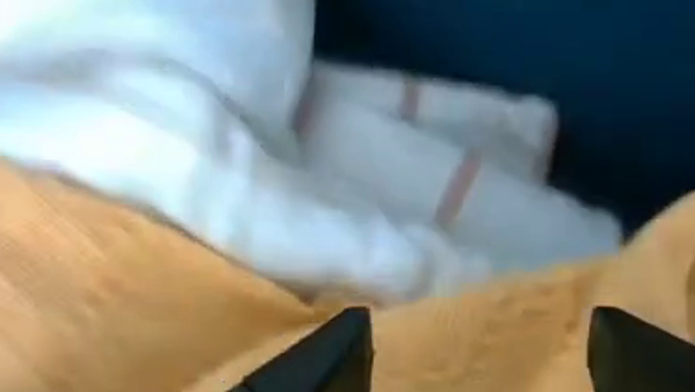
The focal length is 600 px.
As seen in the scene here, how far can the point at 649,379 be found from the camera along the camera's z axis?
0.076 meters

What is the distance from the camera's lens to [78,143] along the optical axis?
6.30 inches

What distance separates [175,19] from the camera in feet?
0.561

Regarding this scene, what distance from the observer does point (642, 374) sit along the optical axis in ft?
0.256
